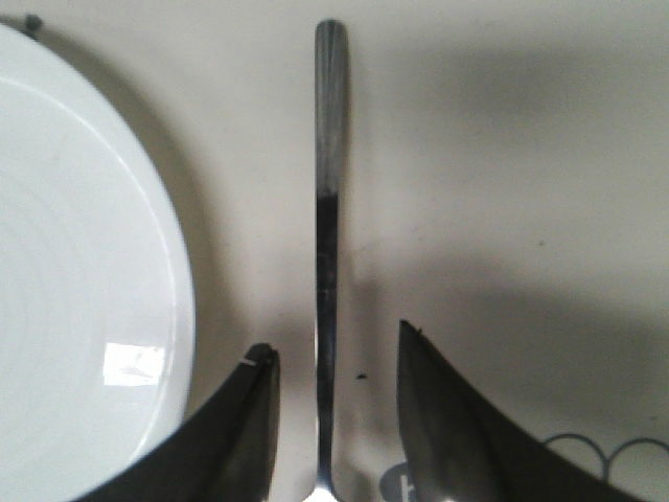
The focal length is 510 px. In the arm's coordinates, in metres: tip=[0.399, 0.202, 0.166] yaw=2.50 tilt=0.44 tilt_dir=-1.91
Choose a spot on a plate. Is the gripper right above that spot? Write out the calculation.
Plate: at (96, 288)
Spot straight below the gripper: (362, 351)
Offset right in the image ≈ -0.082 m
Offset up in the image ≈ 0.021 m
Image right, in the arm's axes = (cos(yaw), sin(yaw)) = (cos(2.50), sin(2.50)) = (-0.801, 0.598)
Image up, in the arm's axes = (-sin(yaw), cos(yaw)) = (-0.598, -0.801)
Move = offset right × image right + offset up × image up = -0.082 × (-0.801, 0.598) + 0.021 × (-0.598, -0.801) = (0.053, -0.066) m
Target = tip + move = (0.399, 0.202) + (0.053, -0.066) = (0.452, 0.136) m
Length of the move = √(0.053² + (-0.066)²) = 0.085 m
Lined up (within 0.02 m)? 0.085 ≥ 0.02, so no
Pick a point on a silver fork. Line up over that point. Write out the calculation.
Silver fork: at (330, 33)
Spot straight below the gripper: (362, 351)
Offset right in the image ≈ -0.006 m
Offset up in the image ≈ 0.097 m
Image right, in the arm's axes = (cos(yaw), sin(yaw)) = (cos(2.50), sin(2.50)) = (-0.801, 0.598)
Image up, in the arm's axes = (-sin(yaw), cos(yaw)) = (-0.598, -0.801)
Move = offset right × image right + offset up × image up = -0.006 × (-0.801, 0.598) + 0.097 × (-0.598, -0.801) = (-0.053, -0.081) m
Target = tip + move = (0.399, 0.202) + (-0.053, -0.081) = (0.346, 0.121) m
Length of the move = √((-0.053)² + (-0.081)²) = 0.097 m
Lined up to begin with (within 0.02 m)? 0.097 ≥ 0.02, so no
